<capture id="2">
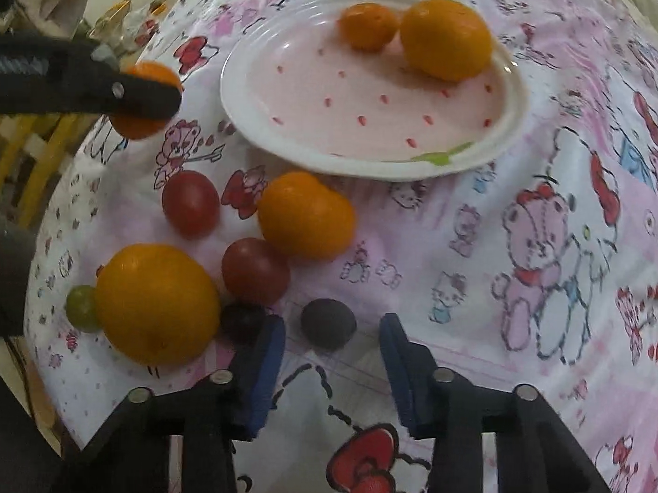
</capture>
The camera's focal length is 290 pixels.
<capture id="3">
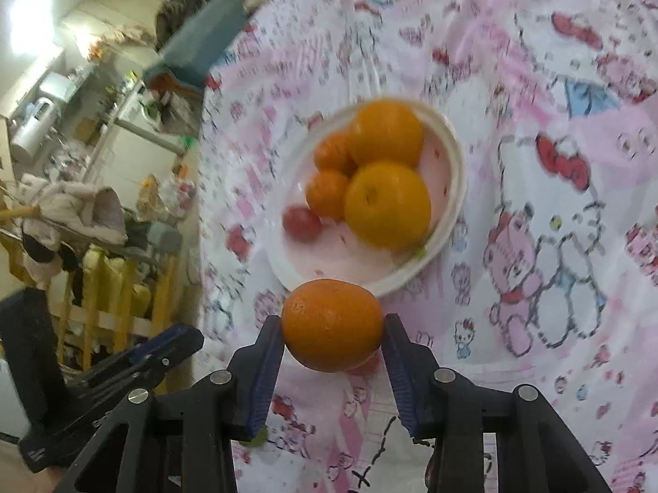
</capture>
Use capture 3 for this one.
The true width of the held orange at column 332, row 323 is 4.0 cm.
